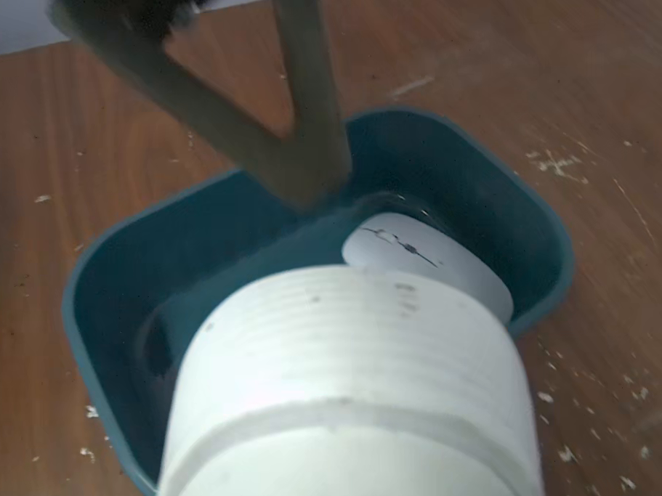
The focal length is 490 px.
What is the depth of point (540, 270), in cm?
25.8
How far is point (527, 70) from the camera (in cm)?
43.6
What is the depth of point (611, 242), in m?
0.338
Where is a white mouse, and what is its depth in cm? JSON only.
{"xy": [393, 243], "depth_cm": 29.7}
